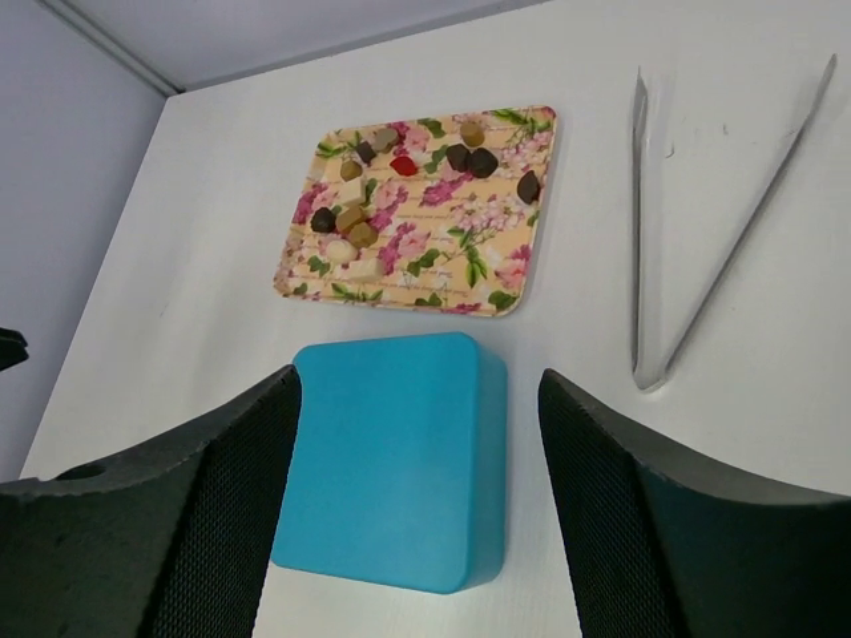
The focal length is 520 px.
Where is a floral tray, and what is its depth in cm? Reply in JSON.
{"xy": [456, 233], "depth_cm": 50.0}
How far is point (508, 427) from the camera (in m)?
0.419
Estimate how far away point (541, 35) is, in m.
0.536
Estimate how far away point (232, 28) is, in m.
0.729
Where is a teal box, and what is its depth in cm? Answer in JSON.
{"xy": [394, 499], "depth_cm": 37.3}
